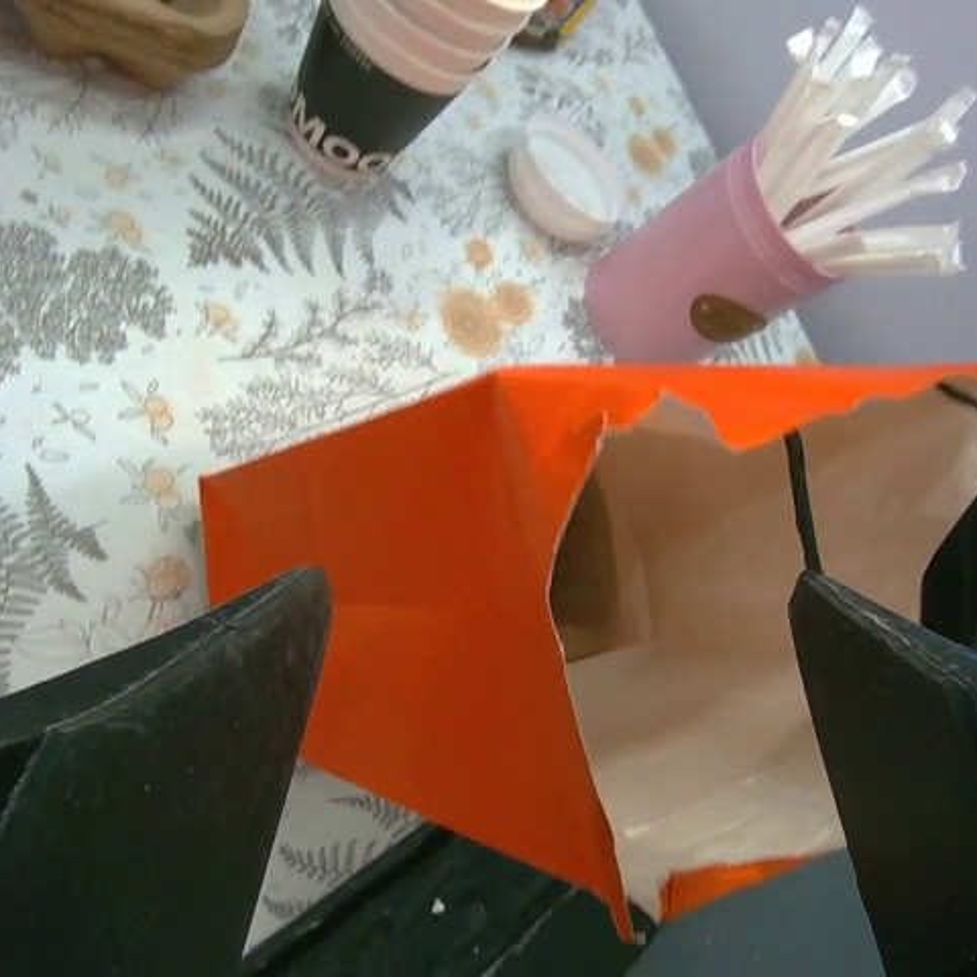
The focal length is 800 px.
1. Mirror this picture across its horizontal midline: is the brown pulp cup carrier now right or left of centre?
Left.
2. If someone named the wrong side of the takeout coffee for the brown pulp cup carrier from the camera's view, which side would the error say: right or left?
Right.
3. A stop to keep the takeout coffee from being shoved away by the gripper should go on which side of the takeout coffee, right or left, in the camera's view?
Left.
